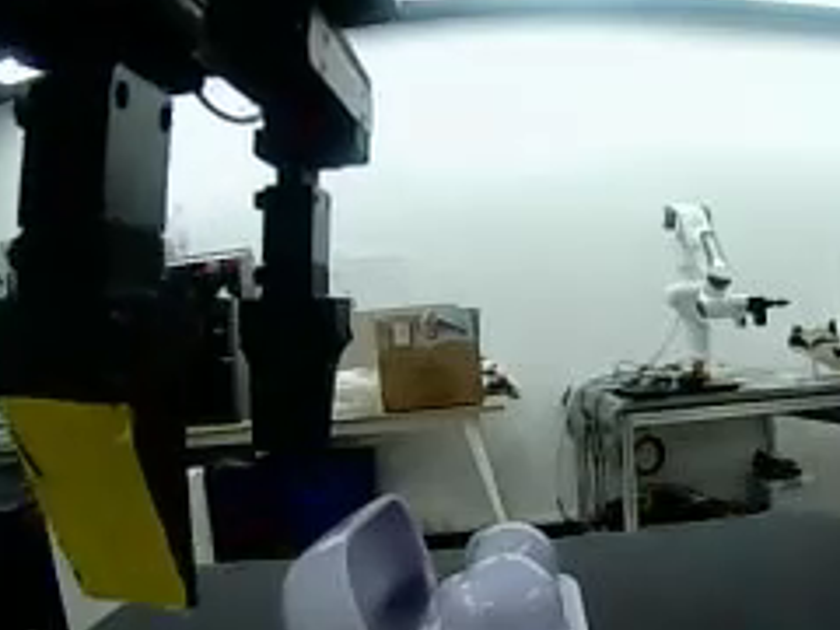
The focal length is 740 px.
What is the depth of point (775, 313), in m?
3.055
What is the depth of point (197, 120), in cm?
305.8
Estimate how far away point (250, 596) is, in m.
0.586
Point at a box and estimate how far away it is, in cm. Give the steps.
Position in the image: (421, 344)
Edge pixels: (422, 309), (430, 407)
Span in pixels = √((430 - 422)² + (407 - 309)²) = 98 px
Real span ≈ 33.2 cm
Distance = focal length × real span / span in pixels = 740 × 33.2 / 98 = 250.7 cm
